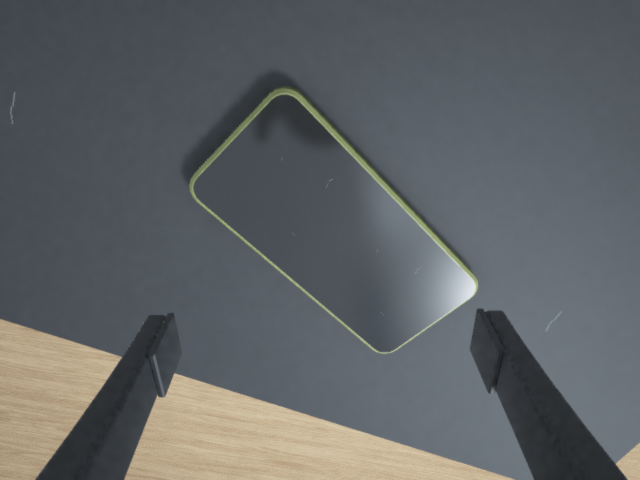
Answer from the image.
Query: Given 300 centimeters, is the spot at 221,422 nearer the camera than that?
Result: Yes
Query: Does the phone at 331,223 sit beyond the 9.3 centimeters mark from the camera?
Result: Yes
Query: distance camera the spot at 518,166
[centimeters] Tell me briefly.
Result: Approximately 20.9 centimeters.
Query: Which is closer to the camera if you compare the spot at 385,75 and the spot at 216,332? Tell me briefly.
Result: Closer: the spot at 385,75
